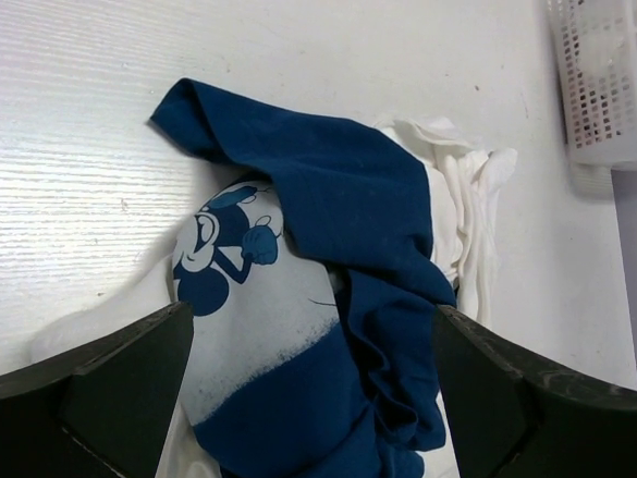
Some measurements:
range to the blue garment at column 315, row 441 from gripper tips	0.09 meters.
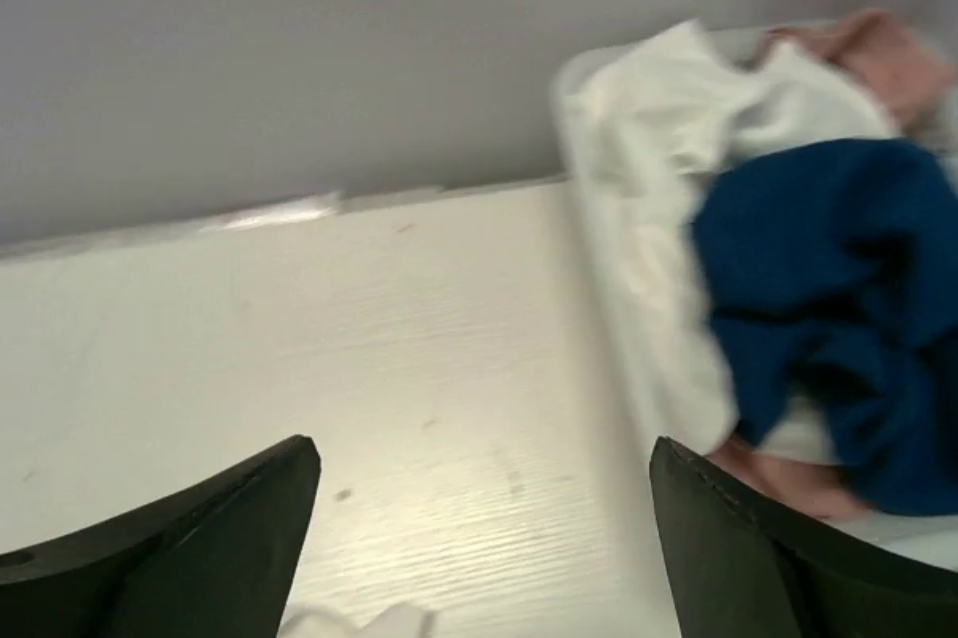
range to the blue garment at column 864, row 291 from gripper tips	0.24 meters.
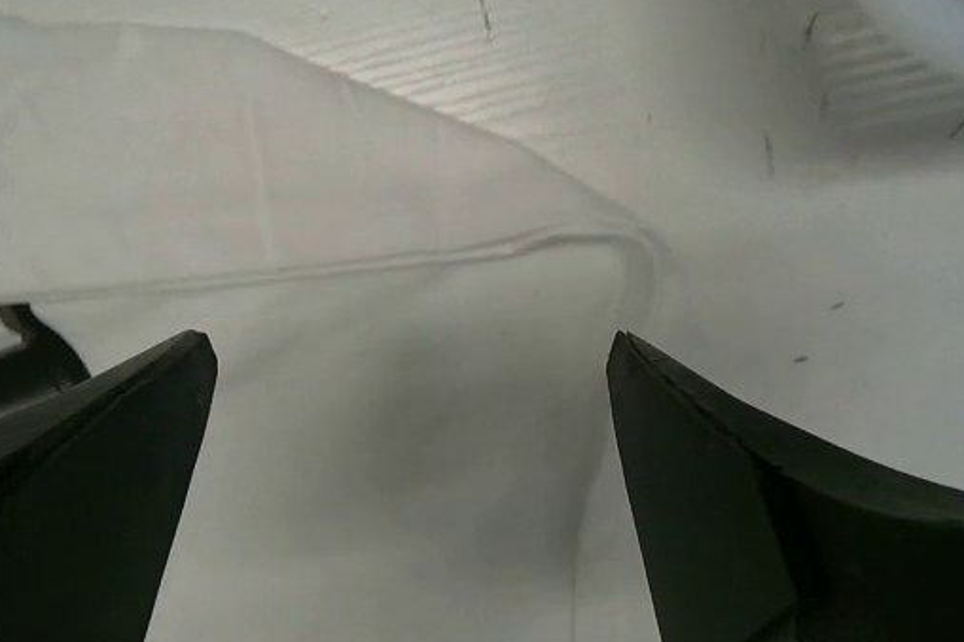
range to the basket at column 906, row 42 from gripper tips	0.11 meters.
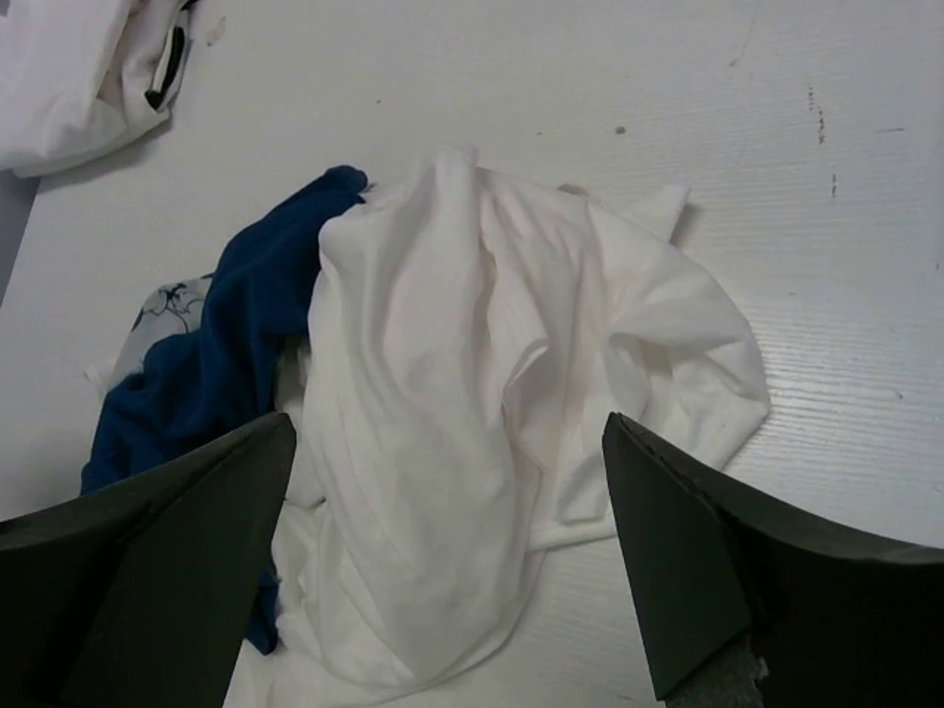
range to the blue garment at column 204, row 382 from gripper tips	0.23 meters.
